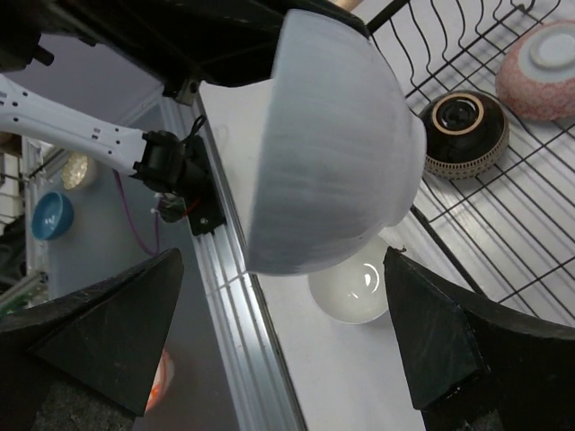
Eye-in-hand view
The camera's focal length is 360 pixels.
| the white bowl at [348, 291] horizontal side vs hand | right |
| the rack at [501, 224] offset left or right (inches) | 9.9 right |
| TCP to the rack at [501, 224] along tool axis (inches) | 7.1 |
